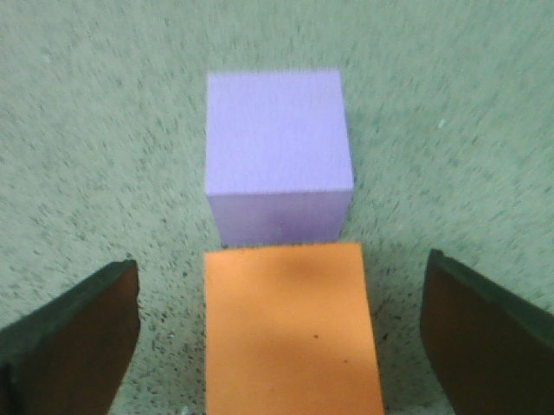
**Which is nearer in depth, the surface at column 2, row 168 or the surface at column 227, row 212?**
the surface at column 227, row 212

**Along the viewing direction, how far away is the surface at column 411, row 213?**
roughly 230 mm

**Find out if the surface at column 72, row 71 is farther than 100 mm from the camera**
yes

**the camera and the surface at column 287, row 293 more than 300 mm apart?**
no

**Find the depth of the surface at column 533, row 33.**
roughly 287 mm

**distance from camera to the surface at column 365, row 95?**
roughly 265 mm

